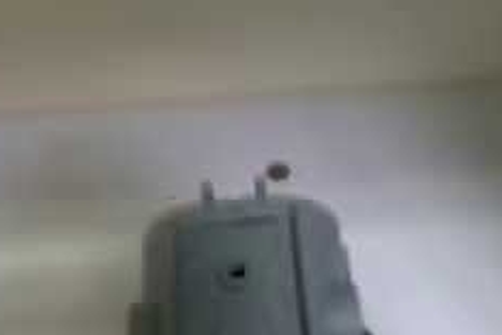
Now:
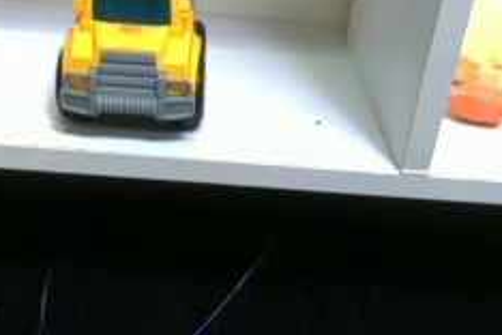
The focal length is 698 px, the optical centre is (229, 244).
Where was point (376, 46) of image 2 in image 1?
out of view
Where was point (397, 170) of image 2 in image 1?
out of view
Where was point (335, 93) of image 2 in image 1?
out of view
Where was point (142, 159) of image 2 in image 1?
out of view
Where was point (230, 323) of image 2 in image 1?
out of view
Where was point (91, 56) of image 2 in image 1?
out of view
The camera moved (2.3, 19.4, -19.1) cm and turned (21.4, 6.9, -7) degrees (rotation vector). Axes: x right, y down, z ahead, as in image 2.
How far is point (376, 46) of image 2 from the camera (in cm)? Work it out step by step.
Same point in image 1: out of view, so can't triangulate
Depth ~ 36.4 cm
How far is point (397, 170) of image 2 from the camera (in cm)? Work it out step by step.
Same point in image 1: out of view, so can't triangulate
Depth ~ 31.2 cm
